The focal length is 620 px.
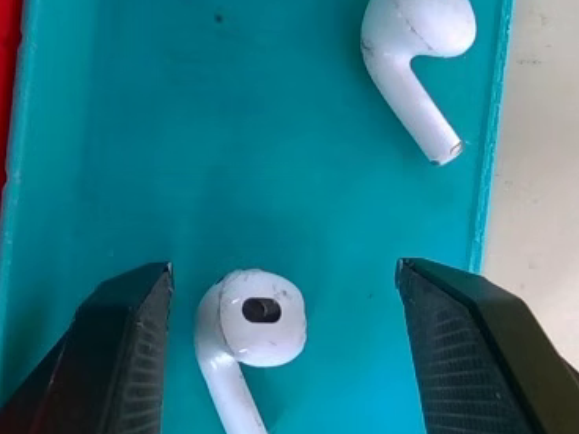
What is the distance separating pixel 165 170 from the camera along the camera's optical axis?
12.2cm

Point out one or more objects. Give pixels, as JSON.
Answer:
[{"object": "shallow blue tray", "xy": [156, 90]}]

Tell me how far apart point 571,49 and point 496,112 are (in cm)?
2.6

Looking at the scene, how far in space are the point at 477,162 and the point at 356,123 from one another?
28mm

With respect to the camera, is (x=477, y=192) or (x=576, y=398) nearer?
(x=576, y=398)

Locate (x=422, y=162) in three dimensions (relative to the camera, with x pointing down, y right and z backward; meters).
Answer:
(-0.011, 0.028, -0.133)

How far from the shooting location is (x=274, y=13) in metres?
0.129

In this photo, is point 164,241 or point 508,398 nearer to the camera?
point 508,398

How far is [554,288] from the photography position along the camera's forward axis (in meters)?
0.143

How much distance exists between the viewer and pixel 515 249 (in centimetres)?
14.1

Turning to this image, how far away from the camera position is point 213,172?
12.4 cm

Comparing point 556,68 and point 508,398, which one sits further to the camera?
point 556,68

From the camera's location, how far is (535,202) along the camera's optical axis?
0.142m

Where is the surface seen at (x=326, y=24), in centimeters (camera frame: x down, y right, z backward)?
(-4.0, 0.8, -13.0)

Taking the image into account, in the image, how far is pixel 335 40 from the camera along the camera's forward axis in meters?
0.130

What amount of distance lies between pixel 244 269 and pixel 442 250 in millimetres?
44

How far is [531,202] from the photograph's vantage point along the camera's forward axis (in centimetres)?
14.2

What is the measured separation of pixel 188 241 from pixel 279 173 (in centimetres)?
2.3
